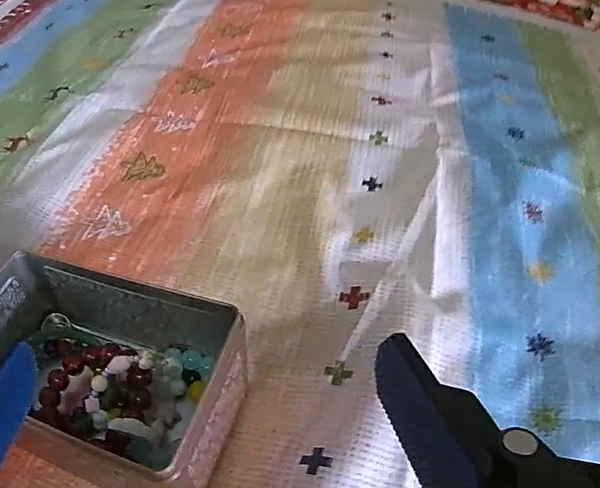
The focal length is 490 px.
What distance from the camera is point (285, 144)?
0.418 m

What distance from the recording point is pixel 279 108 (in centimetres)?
45.6

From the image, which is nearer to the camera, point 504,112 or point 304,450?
point 304,450

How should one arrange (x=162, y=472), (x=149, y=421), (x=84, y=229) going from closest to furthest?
(x=162, y=472) → (x=149, y=421) → (x=84, y=229)

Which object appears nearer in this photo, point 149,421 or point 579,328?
point 149,421

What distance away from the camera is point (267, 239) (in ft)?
1.152

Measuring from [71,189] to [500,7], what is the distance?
0.695 m

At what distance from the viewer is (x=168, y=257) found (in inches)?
13.14

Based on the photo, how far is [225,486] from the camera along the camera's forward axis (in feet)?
0.747

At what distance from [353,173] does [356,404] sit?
0.201 m

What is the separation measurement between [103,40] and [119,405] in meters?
0.492

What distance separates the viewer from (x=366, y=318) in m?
0.302

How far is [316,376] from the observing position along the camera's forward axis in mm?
275

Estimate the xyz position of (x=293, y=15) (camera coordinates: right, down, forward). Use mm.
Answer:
(0, -300, 600)

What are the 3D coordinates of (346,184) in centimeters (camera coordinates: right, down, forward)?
(3.7, -4.7, 38.9)

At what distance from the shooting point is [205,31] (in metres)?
0.566

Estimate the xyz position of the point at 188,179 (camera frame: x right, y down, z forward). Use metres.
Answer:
(-0.090, -0.052, 0.389)

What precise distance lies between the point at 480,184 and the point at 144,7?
0.517 m

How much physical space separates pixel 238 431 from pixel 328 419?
1.92 inches

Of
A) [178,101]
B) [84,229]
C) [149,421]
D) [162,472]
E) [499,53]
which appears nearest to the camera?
[162,472]

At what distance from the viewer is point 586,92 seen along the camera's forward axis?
532 mm

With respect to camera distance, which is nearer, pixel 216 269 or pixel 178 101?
pixel 216 269

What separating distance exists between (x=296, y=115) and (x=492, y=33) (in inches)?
14.47
